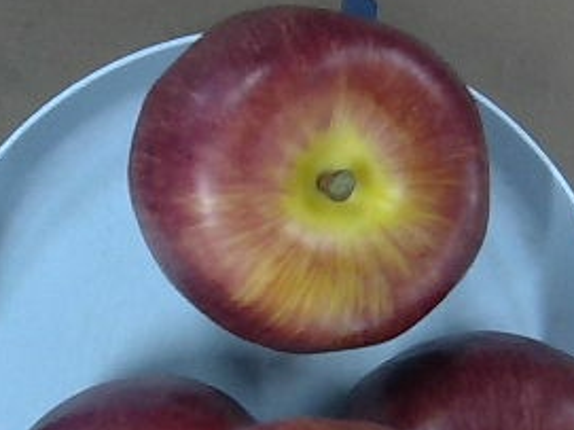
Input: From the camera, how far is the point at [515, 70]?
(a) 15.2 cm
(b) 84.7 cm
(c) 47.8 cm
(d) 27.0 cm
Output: (d) 27.0 cm
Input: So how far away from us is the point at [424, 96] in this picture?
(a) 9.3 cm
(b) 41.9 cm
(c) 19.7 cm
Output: (c) 19.7 cm
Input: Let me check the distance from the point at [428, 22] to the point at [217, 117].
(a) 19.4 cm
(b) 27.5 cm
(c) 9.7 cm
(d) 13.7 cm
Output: (c) 9.7 cm
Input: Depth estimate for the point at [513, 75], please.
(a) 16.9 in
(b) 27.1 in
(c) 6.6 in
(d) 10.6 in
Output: (d) 10.6 in
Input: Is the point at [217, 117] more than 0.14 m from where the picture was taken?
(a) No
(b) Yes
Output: (b) Yes
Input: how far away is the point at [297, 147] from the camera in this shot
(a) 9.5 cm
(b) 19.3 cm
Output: (b) 19.3 cm
